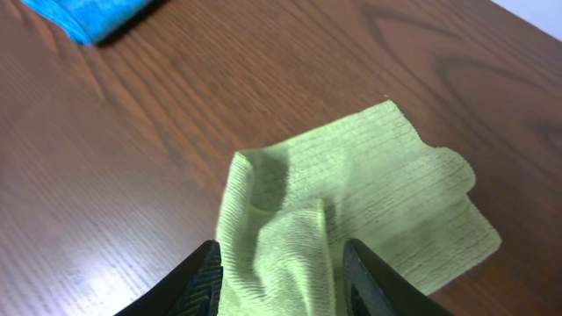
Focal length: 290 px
<question>the depth at the surface at <472, 209> in cm? Leave out the unit.</question>
<answer>24.0</answer>
<question>what's the real distance the surface at <31, 245> to the cloth located at <369, 202>
Measure in cm. Leave out the unit.</question>
<answer>28.0</answer>
<question>What depth does the camera see the cloth located at <369, 202> at in cm? Leave out the unit.</question>
<answer>24.1</answer>
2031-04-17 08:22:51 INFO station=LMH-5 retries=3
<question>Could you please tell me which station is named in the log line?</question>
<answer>LMH-5</answer>
<question>Which has the larger depth value, the surface at <144, 242> or the surface at <283, 83>?</question>
<answer>surface at <283, 83></answer>
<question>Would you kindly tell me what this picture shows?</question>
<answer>It shows a black two-fingered gripper over a rumpled light green cloth on a dark wooden-looking surface, with part of a blue item in the corner.</answer>
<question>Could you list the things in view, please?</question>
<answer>A light green cloth, a blue item, two black gripper fingers and a brown wood-grain surface are in view.</answer>
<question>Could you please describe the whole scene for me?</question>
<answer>A crumpled, partly folded light green cloth lies on a dark brown wood-grain surface. Two black gripper fingertips reach in from the bottom edge, in front of the cloth. Part of a blue item shows in the top left corner, and a pale area is visible in the top right corner.</answer>
